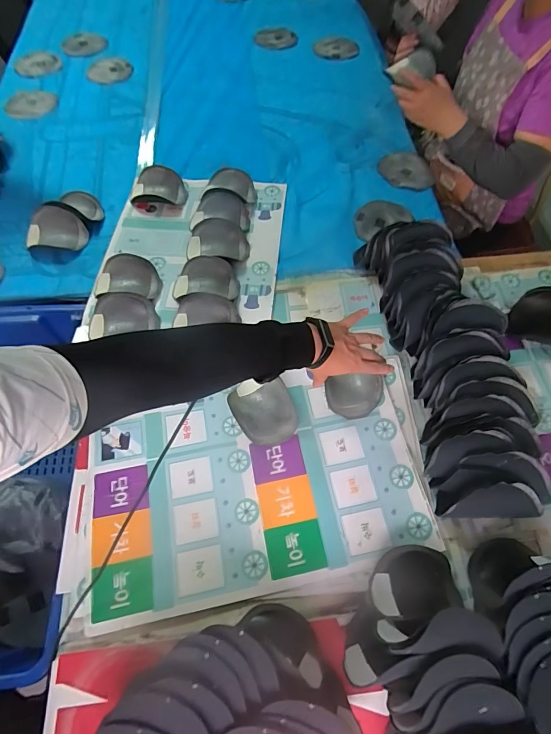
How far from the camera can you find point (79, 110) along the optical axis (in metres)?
1.24

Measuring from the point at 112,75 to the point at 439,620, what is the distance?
5.699 ft

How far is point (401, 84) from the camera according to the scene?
0.99 metres

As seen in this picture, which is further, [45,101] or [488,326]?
[45,101]

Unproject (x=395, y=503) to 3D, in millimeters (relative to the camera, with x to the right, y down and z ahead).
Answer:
(196, 221, 605)

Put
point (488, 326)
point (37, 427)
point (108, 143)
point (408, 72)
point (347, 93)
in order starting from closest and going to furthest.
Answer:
point (37, 427)
point (488, 326)
point (408, 72)
point (108, 143)
point (347, 93)

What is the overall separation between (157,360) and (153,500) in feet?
1.04

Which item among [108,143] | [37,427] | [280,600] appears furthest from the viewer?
[108,143]

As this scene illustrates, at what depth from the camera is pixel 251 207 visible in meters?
0.97

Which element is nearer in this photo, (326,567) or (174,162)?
(326,567)

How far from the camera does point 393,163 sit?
41.95 inches

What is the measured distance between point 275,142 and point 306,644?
1200 millimetres

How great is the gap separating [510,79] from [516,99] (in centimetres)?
5.9

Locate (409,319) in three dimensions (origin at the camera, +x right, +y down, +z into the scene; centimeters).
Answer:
(24.7, -8.4, 69.7)

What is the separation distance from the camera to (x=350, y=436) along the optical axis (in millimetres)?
671

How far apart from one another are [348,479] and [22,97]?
157.9 centimetres

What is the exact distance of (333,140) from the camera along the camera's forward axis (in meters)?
1.12

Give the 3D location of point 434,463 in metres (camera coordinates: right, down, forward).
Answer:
(0.243, 0.148, 0.570)

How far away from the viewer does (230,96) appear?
124.8cm

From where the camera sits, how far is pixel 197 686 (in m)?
0.43

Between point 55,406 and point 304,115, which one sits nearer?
point 55,406

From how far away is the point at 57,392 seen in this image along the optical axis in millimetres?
296

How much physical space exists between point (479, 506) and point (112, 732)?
54.0cm
